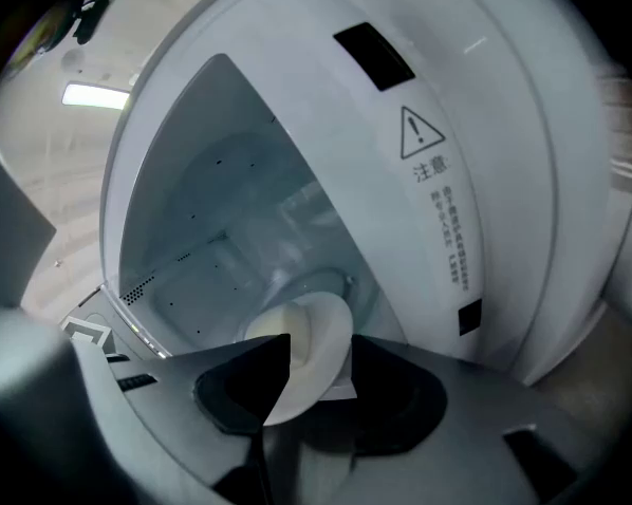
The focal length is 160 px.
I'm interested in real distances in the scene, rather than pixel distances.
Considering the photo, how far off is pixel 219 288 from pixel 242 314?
7.1cm

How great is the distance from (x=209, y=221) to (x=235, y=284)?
0.155m

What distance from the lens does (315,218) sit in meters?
0.314

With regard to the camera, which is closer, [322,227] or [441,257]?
[441,257]

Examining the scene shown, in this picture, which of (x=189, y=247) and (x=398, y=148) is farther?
(x=189, y=247)

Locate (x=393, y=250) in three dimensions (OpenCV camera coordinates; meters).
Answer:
(0.023, -0.001, 0.044)

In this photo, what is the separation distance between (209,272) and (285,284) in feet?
0.522

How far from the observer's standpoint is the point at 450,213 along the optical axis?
36 mm

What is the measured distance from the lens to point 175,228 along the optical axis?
0.580 feet

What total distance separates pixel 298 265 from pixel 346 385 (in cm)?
27.2

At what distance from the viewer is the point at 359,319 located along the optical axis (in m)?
0.137

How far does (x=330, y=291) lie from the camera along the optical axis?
21.1 centimetres

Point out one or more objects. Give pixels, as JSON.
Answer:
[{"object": "plate", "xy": [317, 349]}]

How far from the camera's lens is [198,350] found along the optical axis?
0.193m

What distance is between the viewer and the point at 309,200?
29.6 cm

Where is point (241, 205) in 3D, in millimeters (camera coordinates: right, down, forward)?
(-138, -88, 274)

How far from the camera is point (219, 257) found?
1.047 ft

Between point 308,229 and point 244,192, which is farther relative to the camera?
point 308,229
